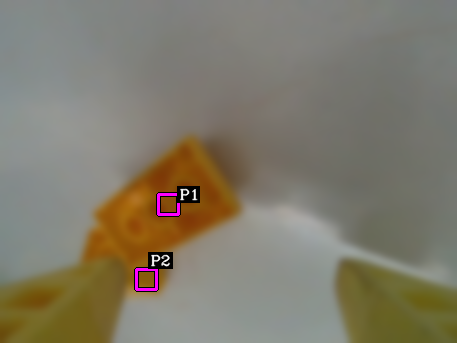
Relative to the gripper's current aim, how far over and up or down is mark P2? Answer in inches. Shift 1.6 inches left and 1.3 inches down.
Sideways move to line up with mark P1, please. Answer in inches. Estimate: 0.9 inches left.
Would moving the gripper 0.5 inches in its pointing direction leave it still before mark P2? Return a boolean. True
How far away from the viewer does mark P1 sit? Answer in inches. The depth is 4.2 inches.
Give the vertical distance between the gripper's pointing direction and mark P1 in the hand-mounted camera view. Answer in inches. Just 0.6 inches up.
